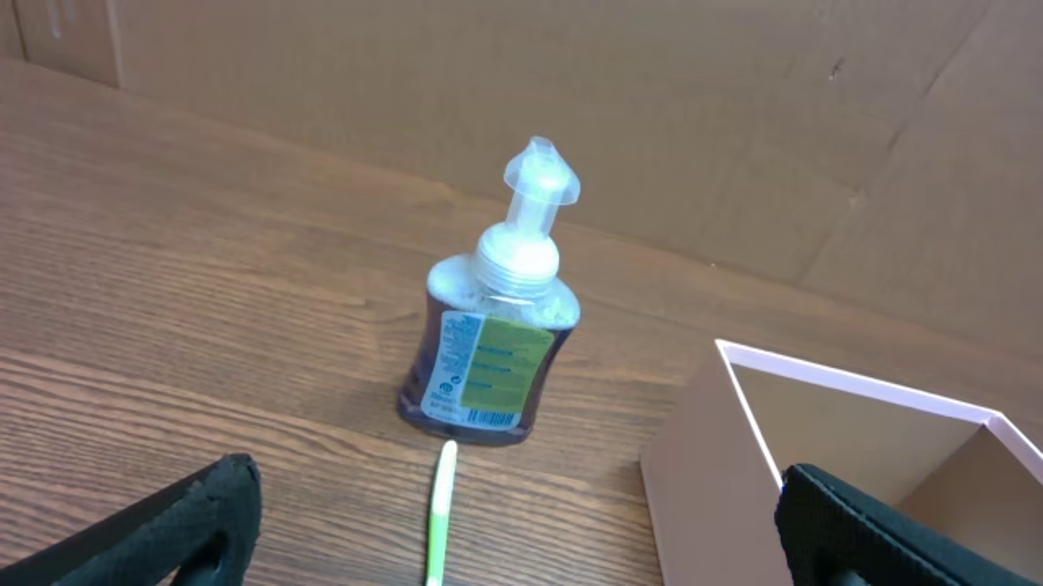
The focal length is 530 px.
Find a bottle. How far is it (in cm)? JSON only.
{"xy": [501, 301], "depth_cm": 25.7}
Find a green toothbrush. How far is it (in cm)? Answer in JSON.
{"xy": [447, 461], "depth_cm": 28.4}
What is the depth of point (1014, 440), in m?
0.289
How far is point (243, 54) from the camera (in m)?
0.536
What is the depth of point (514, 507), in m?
0.284
